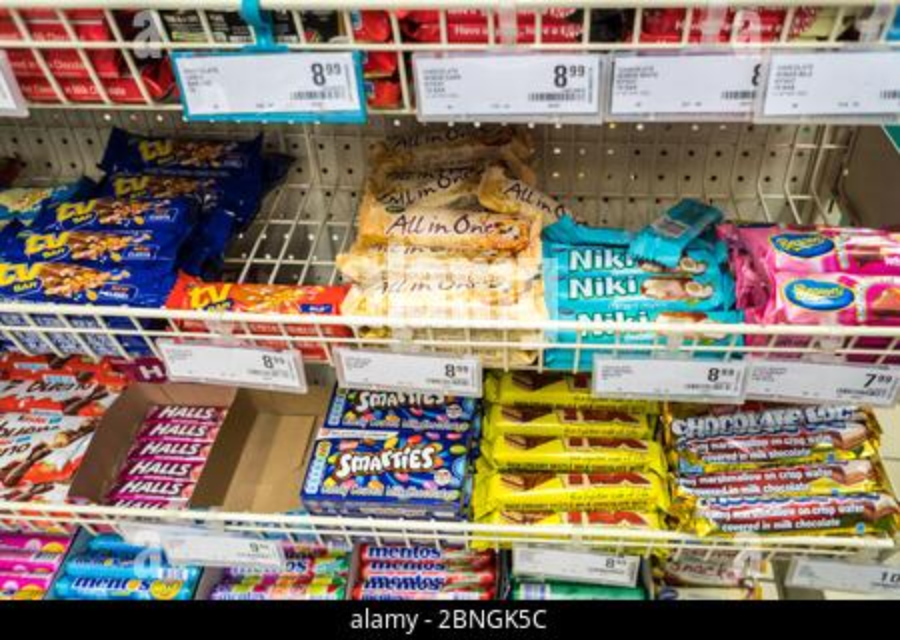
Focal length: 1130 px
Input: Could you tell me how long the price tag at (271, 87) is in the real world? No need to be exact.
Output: 12 cm
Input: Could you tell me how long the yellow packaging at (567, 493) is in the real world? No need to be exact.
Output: 15 cm
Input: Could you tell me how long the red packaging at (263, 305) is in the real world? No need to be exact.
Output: 13 cm
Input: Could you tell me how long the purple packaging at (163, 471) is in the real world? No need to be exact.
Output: 7 cm
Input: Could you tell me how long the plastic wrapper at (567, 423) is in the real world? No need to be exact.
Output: 14 cm
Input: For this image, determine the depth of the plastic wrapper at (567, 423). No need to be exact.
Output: 92 cm
